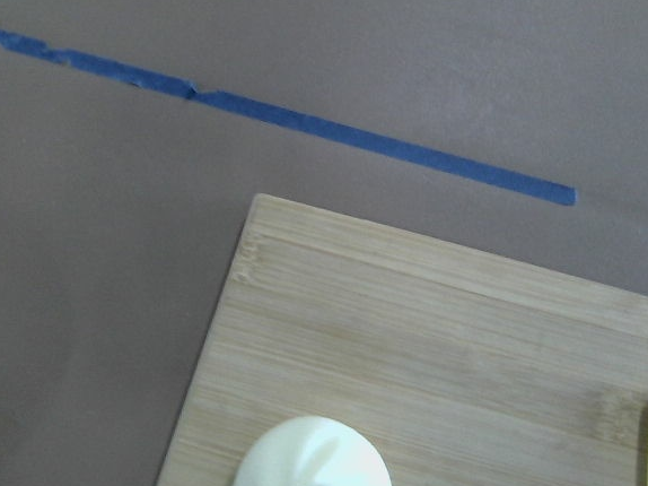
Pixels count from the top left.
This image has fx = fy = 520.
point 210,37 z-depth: 0.269 meters
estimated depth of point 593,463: 0.209 meters
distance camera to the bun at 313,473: 0.181 meters
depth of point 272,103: 0.262 meters
